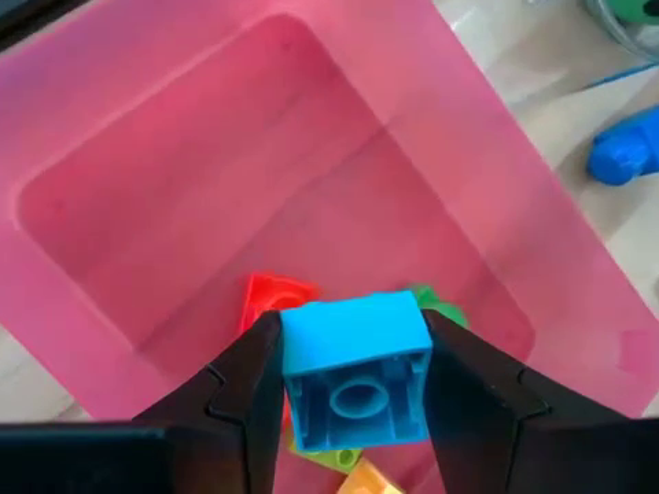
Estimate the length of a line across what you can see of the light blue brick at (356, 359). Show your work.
Actual size ≈ 3.5 cm
Edge pixels: (350, 299), (367, 447)
Size in pixels = √((367 − 350)² + (447 − 299)²) = 149 px
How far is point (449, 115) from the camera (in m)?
0.199
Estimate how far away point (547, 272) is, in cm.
22.2
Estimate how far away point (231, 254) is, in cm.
21.1
